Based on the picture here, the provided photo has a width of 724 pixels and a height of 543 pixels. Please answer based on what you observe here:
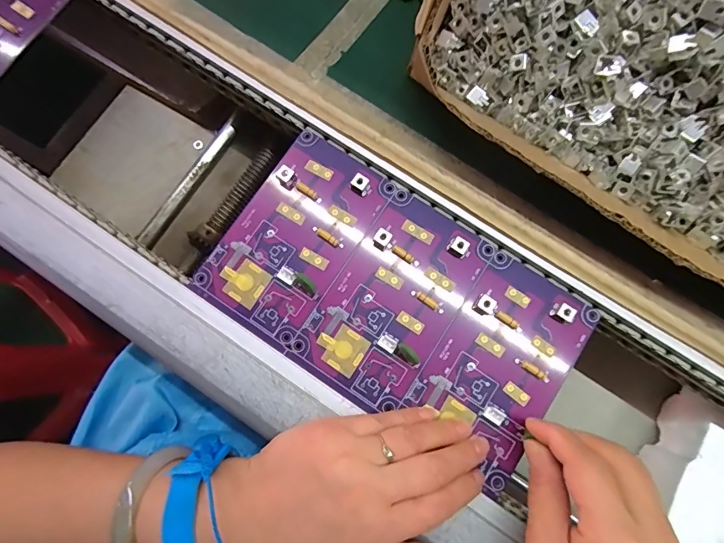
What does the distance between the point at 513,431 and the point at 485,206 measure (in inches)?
5.99

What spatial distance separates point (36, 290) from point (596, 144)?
119.8 cm

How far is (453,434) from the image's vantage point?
26.8 centimetres

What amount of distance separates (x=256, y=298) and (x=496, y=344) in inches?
6.68

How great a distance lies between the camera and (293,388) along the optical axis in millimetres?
274

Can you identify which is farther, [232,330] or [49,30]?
[49,30]

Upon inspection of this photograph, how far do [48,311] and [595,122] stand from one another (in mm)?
1184

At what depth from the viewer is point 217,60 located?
0.33 meters

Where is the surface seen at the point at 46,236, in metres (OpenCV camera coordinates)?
(-0.223, -0.024, 0.300)

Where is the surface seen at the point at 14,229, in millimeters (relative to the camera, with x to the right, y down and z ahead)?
(-245, -29, 299)

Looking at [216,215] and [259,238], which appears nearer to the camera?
[259,238]

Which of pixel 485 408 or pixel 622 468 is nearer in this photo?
pixel 622 468

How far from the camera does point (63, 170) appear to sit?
0.44 metres

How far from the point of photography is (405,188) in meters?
0.32

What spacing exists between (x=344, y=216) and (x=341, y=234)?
0.01 metres

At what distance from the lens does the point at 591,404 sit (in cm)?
41.4

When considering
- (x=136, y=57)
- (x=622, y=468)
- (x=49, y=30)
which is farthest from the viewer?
(x=136, y=57)

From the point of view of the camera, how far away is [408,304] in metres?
0.30

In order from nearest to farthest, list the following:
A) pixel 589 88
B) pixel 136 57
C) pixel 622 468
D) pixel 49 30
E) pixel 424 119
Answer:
pixel 622 468, pixel 589 88, pixel 424 119, pixel 49 30, pixel 136 57

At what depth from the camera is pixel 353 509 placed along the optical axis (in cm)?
22.3

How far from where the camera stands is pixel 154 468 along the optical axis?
10.31 inches

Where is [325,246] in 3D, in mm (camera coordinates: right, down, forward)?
(-26, -18, 303)

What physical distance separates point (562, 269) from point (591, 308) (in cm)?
3.6
